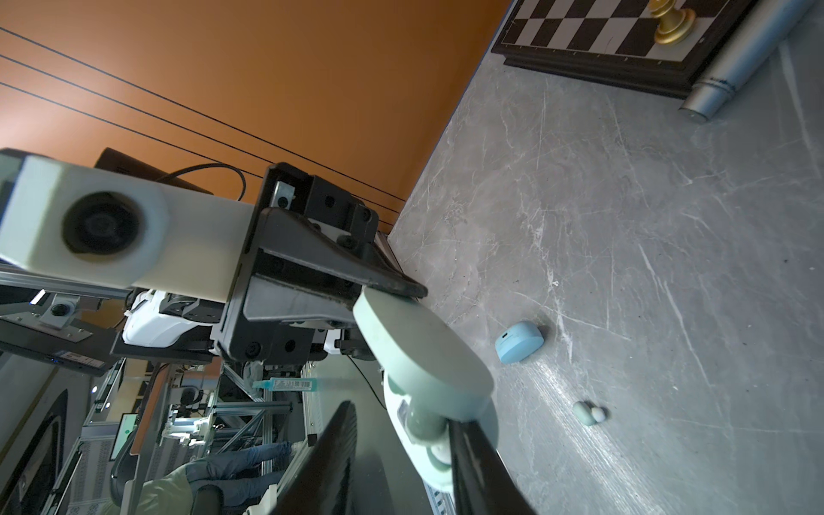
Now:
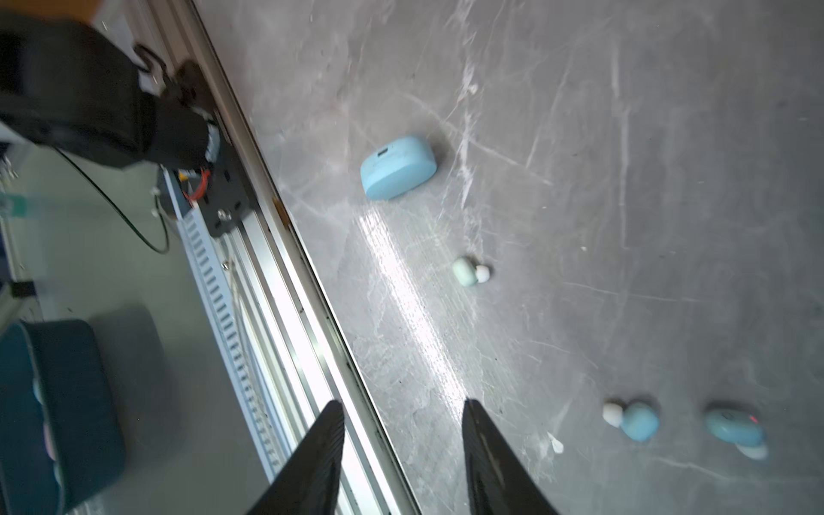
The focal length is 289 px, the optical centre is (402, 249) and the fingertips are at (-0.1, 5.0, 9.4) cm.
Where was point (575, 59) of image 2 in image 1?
[616, 256]
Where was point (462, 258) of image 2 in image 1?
[579, 402]
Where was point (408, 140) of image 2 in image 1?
[519, 325]
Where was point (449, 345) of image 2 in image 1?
[592, 481]
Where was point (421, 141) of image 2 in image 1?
[528, 325]
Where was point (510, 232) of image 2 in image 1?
[612, 379]
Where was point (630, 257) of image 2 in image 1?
[719, 392]
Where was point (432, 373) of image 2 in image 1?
[583, 508]
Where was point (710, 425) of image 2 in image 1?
out of view
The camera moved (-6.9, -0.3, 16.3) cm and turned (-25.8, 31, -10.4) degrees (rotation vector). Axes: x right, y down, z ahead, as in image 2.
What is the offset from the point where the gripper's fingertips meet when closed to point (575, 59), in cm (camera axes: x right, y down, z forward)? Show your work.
In image 1: (616, 256)
Lens distortion: small
With the camera's turn undone = (616, 256) rotated by (25.8, -31, 10.4) degrees = (442, 150)
Shift in x = 442 − 575 = -133 px
Pixels from centre = 442 − 402 = 40 px
Depth = (focal length × move right − pixels from centre × move ahead) / shift = (289 × (-6.9) − 40 × 16.3) / (-133) = (-1994.1 − 652) / (-133) = -2646.1 / (-133) = 19.9 cm
Right of the camera ≈ 12.0 cm
Down from the camera ≈ -12.3 cm
Offset = (right, down, depth) − fingertips = (12.0, -12.3, 19.9) − (-0.1, 5.0, 9.4) = (12.1, -17.3, 10.5) cm
Would closing now pinch that exact spot? no
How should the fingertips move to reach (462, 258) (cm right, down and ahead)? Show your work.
In image 1: (579, 402)
Lens distortion: small
With the camera's turn undone = (579, 402) rotated by (25.8, -31, 10.4) degrees = (382, 258)
Shift in x = 382 − 462 = -80 px
Pixels from centre = 382 − 402 = -20 px
Depth = (focal length × move right − pixels from centre × move ahead) / shift = (289 × (-6.9) − (-20) × 16.3) / (-80) = (-1994.1 − (-326)) / (-80) = -1668.1 / (-80) = 20.9 cm
Right of the camera = (x − centre x) × depth / focal length = (462 − 402) × 20.9 / 289 = 4.3 cm
Down from the camera = (y − centre y) × depth / focal length = (258 − 249) × 20.9 / 289 = 0.7 cm
Offset = (right, down, depth) − fingertips = (4.3, 0.7, 20.9) − (-0.1, 5.0, 9.4) = (4.4, -4.3, 11.5) cm
Would closing now pinch that exact spot? no
